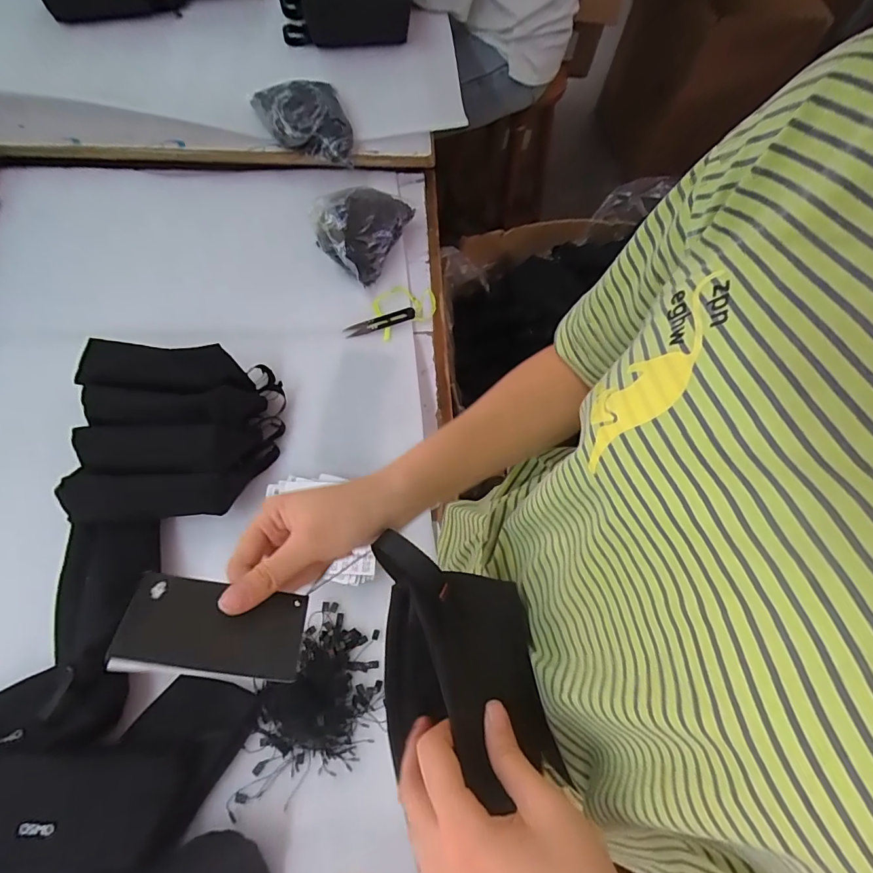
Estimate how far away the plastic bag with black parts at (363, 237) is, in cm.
68.4
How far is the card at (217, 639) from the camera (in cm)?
24.8
